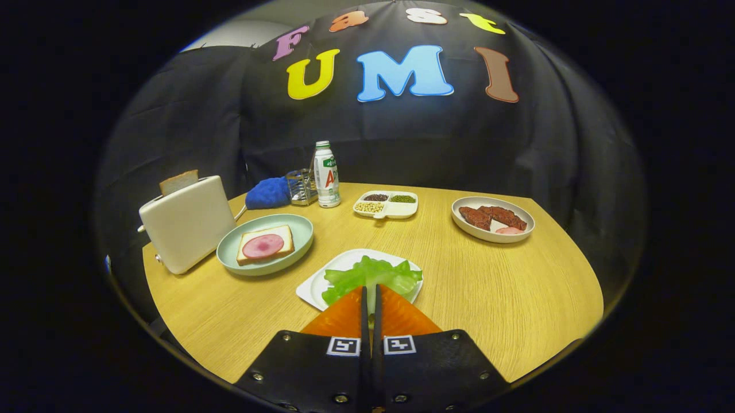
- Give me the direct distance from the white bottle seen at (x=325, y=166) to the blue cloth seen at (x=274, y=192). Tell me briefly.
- 0.195 m or so.
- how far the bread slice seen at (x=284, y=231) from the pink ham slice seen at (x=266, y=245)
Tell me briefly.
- Looks like 0.057 m.
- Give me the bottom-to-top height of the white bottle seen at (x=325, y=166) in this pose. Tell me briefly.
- I'd say 0.207 m.
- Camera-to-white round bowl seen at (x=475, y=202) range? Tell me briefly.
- Approximately 0.466 m.
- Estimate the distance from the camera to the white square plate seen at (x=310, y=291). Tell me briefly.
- That's 0.219 m.
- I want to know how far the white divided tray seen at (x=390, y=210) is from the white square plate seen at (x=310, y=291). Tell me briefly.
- Straight line: 0.299 m.
